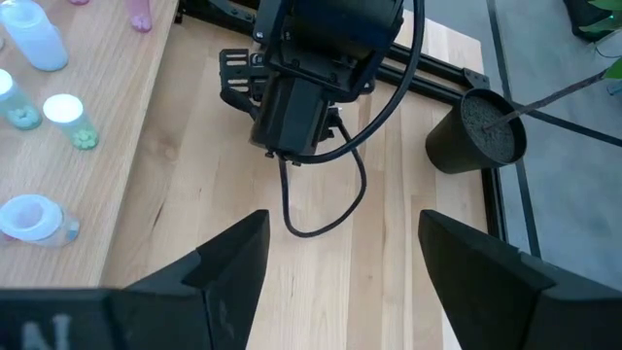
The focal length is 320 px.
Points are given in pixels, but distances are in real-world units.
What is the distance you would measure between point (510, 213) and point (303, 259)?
1.802m

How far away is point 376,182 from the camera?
0.468 m

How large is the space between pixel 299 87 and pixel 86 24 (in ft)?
0.946

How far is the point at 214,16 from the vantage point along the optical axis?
445mm

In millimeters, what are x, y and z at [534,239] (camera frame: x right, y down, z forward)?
(1265, 376, 1769)

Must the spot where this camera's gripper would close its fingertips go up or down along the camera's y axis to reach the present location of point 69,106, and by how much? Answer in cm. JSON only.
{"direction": "up", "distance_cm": 7.5}

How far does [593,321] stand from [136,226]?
1.233 feet

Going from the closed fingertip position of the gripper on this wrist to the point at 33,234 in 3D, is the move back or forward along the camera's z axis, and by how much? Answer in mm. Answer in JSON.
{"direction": "forward", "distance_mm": 113}

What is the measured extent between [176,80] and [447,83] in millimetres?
481

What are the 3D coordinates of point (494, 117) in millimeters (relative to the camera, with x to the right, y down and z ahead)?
(279, -89, 479)

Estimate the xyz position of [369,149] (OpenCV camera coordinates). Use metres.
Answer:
(0.086, -0.039, 0.484)

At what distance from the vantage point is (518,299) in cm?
6.1

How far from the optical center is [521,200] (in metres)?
1.841

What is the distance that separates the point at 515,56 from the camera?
2376 millimetres

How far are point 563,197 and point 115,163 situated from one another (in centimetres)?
246.9

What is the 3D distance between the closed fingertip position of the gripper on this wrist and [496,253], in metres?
0.049

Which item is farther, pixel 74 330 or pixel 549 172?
pixel 549 172

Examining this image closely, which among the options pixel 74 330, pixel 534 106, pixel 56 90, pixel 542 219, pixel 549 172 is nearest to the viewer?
pixel 74 330

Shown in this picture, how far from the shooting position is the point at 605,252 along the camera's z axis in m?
1.940

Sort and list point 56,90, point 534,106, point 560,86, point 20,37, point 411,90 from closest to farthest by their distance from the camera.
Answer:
point 20,37 → point 56,90 → point 534,106 → point 411,90 → point 560,86

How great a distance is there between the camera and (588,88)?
2.583 metres

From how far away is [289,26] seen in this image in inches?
8.78

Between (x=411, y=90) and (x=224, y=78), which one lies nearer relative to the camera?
(x=224, y=78)

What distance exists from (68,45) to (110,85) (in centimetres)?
6.4

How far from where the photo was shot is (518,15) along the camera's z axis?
2621mm

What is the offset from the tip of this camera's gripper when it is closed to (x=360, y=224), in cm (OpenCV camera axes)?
(5.3, 5.1, 32.6)

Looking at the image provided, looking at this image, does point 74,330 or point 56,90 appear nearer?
point 74,330
